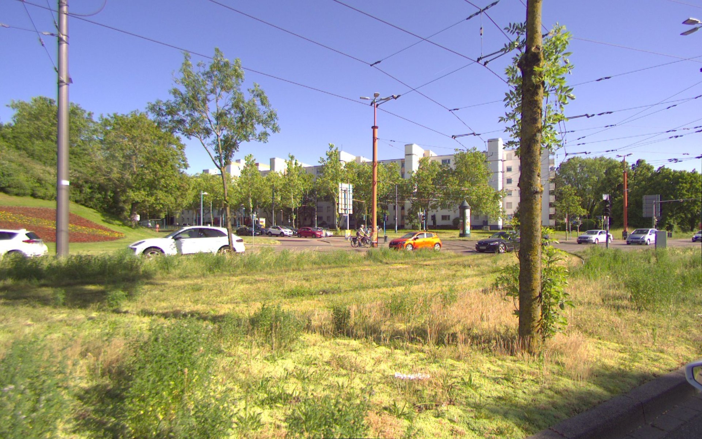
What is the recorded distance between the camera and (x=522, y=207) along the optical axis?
144 inches

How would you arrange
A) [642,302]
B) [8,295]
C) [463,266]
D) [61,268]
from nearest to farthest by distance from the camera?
[642,302], [8,295], [61,268], [463,266]

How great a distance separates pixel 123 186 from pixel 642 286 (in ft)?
138

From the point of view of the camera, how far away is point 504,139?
3.93 meters

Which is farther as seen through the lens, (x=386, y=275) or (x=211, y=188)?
(x=211, y=188)

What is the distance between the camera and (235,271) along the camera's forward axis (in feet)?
32.2

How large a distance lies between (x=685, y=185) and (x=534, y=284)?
89.2 m

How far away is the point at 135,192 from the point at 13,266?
92.5 feet

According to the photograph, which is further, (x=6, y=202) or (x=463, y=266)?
(x=6, y=202)

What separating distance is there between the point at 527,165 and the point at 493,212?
2774 inches

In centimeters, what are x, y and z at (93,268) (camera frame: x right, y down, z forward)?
(-623, 107, 861)

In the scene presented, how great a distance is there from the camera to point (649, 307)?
19.0 ft

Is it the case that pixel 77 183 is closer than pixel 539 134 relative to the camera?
No

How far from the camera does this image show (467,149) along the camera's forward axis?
6749 cm

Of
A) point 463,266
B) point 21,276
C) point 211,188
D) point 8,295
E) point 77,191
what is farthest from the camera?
point 211,188

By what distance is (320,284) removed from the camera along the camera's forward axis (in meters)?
8.12

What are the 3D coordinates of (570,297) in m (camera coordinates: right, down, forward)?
(3.86, 1.29, 6.40)

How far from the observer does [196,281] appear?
804 centimetres

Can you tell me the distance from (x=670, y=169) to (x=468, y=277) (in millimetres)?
85399

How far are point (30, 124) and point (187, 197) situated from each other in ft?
102

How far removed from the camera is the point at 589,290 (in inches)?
278

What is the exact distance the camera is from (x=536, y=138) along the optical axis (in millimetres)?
3698

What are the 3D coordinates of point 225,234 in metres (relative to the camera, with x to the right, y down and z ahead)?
(-5.67, 0.53, 15.92)
